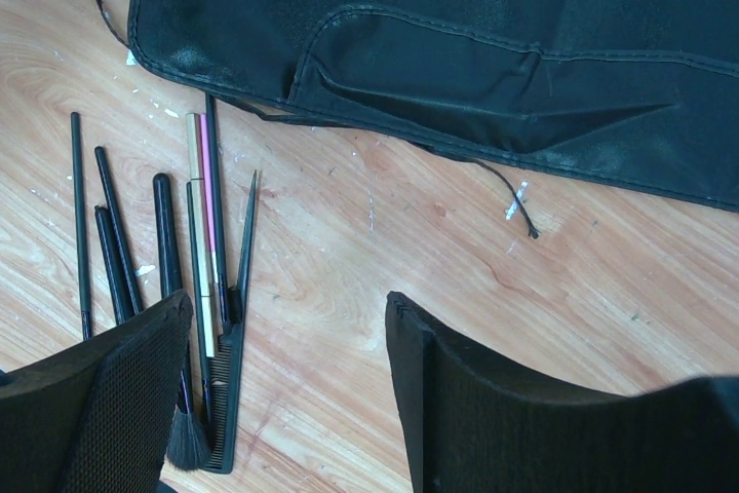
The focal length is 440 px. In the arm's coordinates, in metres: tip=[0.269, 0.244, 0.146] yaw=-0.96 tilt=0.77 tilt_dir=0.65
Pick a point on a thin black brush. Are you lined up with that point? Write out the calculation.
Thin black brush: pixel (121, 240)
Spot straight below the gripper: (304, 255)
Offset right in the picture ≈ -0.117 m
Offset up in the picture ≈ 0.009 m
Picture right, in the arm's axes = (cos(yaw), sin(yaw)) = (cos(-0.96), sin(-0.96)) = (0.574, -0.819)
Picture up, in the arm's axes = (-sin(yaw), cos(yaw)) = (0.819, 0.574)
Move = offset right × picture right + offset up × picture up = -0.117 × (0.574, -0.819) + 0.009 × (0.819, 0.574) = (-0.060, 0.101) m
Target = tip + move = (0.269, 0.244) + (-0.060, 0.101) = (0.209, 0.345) m
Length of the move = √((-0.060)² + 0.101²) = 0.117 m
Lined up (within 0.02 m)? 0.117 ≥ 0.02, so no
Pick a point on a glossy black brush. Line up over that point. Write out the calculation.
Glossy black brush: pixel (121, 307)
Spot straight below the gripper: (304, 255)
Offset right in the picture ≈ -0.118 m
Offset up in the picture ≈ -0.034 m
Picture right, in the arm's axes = (cos(yaw), sin(yaw)) = (cos(-0.96), sin(-0.96)) = (0.574, -0.819)
Picture up, in the arm's axes = (-sin(yaw), cos(yaw)) = (0.819, 0.574)
Move = offset right × picture right + offset up × picture up = -0.118 × (0.574, -0.819) + (-0.034) × (0.819, 0.574) = (-0.096, 0.077) m
Target = tip + move = (0.269, 0.244) + (-0.096, 0.077) = (0.173, 0.321) m
Length of the move = √((-0.096)² + 0.077²) = 0.123 m
Already lined up (within 0.02 m)? 0.123 ≥ 0.02, so no
